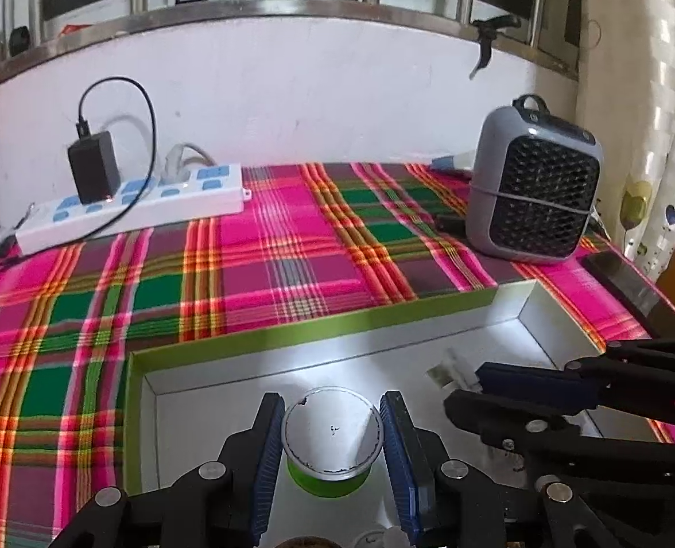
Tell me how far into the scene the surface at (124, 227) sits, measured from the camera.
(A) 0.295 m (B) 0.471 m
A
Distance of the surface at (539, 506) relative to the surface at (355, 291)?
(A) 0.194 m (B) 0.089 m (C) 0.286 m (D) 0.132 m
A
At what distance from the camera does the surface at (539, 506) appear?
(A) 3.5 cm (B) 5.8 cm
B
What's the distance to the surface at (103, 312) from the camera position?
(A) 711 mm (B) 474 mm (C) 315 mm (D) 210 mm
D
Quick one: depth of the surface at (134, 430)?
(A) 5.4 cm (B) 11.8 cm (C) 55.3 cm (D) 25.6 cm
B
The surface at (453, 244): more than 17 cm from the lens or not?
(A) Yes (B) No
A
